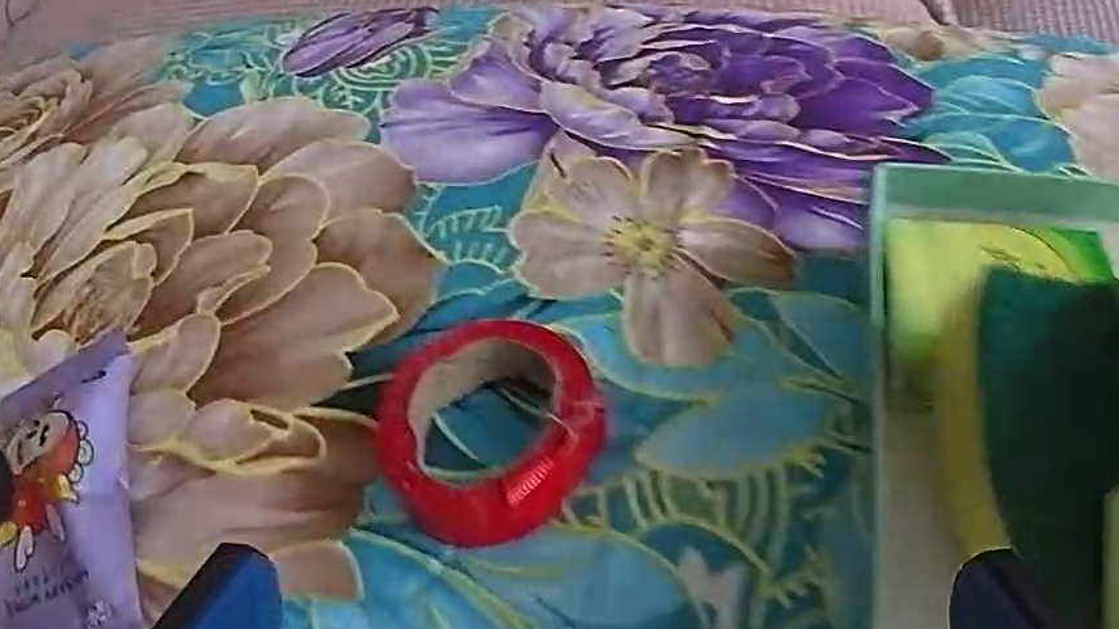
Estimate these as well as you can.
How far does the camera sit from the red tape roll? Tell me briefly.
=> Maybe 16.9 cm.
Set the gripper width for the red tape roll: how wide is it? Tell me briefly.
=> It measures about 5.2 cm.
